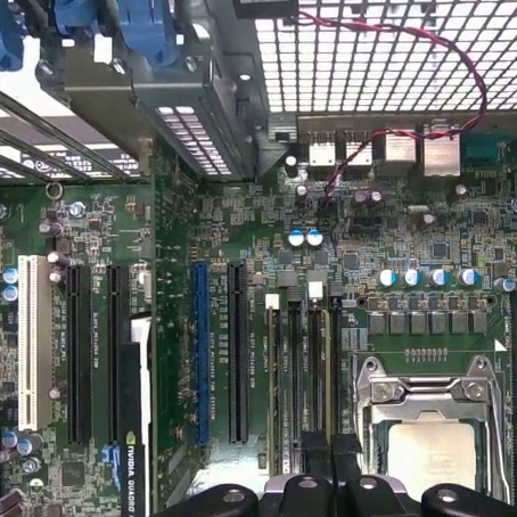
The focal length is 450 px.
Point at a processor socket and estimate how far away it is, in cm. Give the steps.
Location: (427, 445)
Edges: (355, 428), (502, 428)
Size in pixels = 502 − 355 = 147 px
Real size ≈ 7.4 cm
Depth = focal length × real size ÷ size in pixels = 450 × 7.4 ÷ 147 = 22.7 cm
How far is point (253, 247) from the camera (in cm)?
23.3
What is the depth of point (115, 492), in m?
0.230
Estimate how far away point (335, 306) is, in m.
0.228
